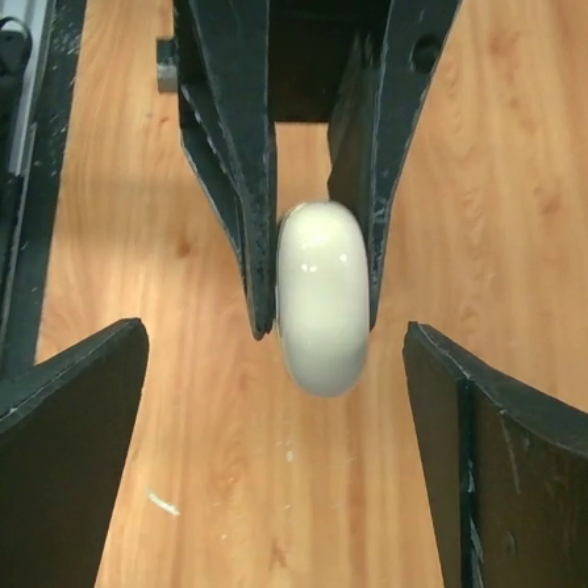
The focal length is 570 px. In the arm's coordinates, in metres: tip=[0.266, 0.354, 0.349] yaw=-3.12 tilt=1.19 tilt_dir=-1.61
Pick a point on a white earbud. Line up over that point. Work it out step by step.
White earbud: at (324, 262)
Going straight down, the gripper lands at: (274, 337)
Error right in the picture: about 0.011 m
Error up in the picture: about 0.015 m
Picture right, in the arm's axes = (cos(yaw), sin(yaw)) = (cos(-3.12), sin(-3.12)) = (-1.000, -0.022)
Picture up, in the arm's axes = (-sin(yaw), cos(yaw)) = (0.022, -1.000)
Move = error right * picture right + error up * picture up = 0.011 * (-1.000, -0.022) + 0.015 * (0.022, -1.000) = (-0.011, -0.015) m
Target = tip + move = (0.266, 0.354) + (-0.011, -0.015) = (0.255, 0.339) m
Length of the move = sqrt((-0.011)^2 + (-0.015)^2) = 0.019 m
Lined up before the move (within 0.02 m)? 0.019 < 0.02, so yes
